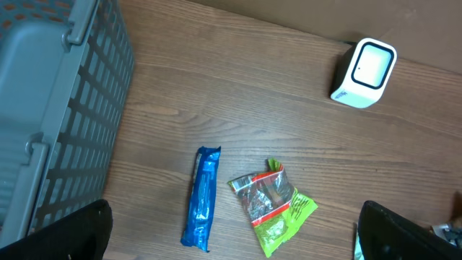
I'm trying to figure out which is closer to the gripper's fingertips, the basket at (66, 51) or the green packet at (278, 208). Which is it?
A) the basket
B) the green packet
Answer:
A
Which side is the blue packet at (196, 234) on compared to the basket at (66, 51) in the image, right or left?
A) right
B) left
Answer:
A
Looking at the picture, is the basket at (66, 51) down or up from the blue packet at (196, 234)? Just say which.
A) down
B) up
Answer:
B
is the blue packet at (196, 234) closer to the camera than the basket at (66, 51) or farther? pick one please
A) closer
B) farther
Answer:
B
